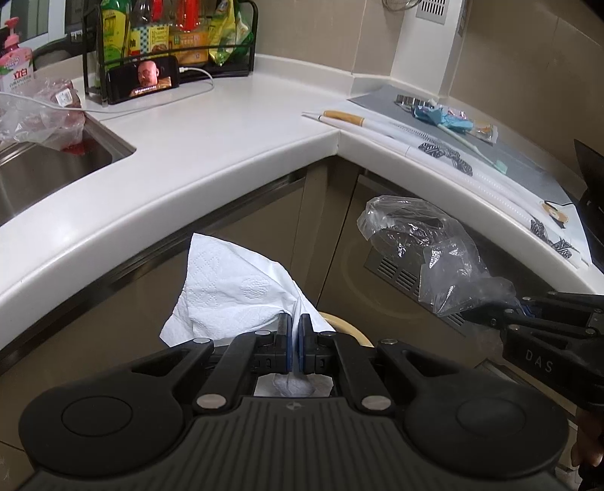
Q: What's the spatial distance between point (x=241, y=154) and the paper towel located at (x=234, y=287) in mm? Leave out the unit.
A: 173
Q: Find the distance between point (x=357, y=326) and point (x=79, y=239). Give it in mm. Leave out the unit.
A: 542
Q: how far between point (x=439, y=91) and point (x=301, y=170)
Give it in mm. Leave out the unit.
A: 557
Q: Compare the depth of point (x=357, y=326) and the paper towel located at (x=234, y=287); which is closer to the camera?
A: paper towel located at (x=234, y=287)
